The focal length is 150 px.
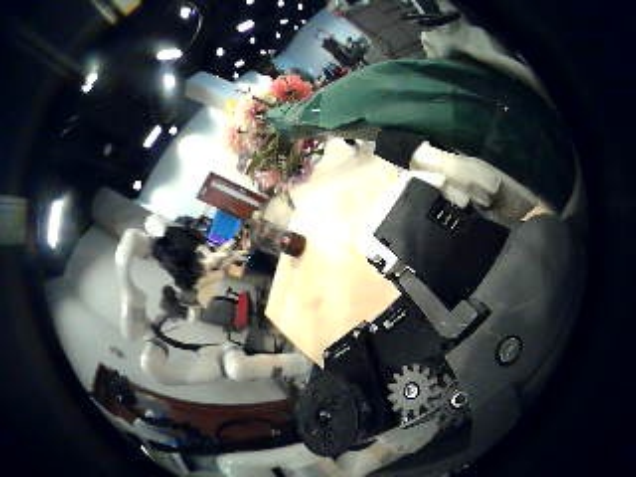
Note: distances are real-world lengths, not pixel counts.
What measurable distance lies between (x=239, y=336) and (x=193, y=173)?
13.299 feet

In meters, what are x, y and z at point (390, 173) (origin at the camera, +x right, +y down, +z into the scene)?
(0.274, -0.218, 0.476)

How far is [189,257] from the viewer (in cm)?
24.3

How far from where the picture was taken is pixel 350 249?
50.8 centimetres

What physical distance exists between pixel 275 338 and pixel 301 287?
1.73m

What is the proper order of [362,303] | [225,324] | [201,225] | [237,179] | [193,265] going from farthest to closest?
[237,179], [201,225], [225,324], [362,303], [193,265]

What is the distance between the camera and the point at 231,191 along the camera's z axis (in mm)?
3762

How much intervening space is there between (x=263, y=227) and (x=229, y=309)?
203.9 cm

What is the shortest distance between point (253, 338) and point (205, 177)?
4038mm

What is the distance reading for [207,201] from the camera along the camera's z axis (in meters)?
3.40

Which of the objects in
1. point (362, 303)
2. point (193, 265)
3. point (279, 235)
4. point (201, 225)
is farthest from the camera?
point (201, 225)

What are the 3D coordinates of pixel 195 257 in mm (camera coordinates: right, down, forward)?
(-236, 44, 250)

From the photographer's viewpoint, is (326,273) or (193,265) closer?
(193,265)

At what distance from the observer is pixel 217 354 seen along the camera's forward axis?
370 mm

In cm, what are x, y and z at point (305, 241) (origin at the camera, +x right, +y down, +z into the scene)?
(-4.2, 3.1, 74.3)

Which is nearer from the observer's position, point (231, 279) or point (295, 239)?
point (295, 239)

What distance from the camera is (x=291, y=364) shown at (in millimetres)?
452

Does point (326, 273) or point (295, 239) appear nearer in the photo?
point (326, 273)

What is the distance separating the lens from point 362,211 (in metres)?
0.53

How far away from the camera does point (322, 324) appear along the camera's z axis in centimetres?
47.4

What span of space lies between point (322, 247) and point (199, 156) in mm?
4770

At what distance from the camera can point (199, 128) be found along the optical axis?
126.33 inches

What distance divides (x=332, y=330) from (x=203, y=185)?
4.45 m
